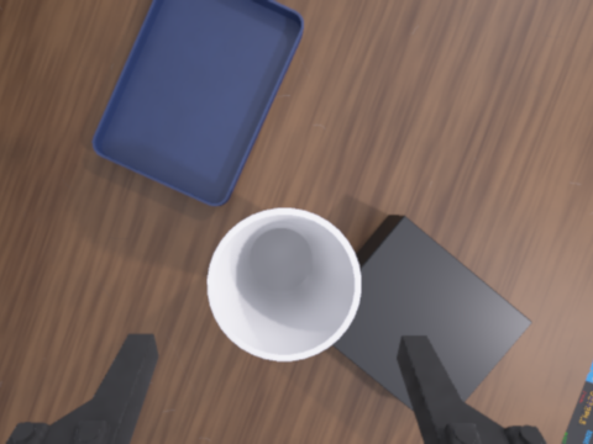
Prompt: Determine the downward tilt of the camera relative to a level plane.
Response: 86°

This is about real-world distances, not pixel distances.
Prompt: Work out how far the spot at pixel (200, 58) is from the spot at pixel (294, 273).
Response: 7.2 in

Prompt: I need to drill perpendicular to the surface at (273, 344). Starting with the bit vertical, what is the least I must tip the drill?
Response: 84°

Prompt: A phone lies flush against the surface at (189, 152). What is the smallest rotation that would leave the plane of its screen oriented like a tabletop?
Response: 0°

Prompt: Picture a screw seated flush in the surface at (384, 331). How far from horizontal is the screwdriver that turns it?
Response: 90°

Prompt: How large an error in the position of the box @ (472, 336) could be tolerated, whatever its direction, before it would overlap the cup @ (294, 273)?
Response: 0.5 in

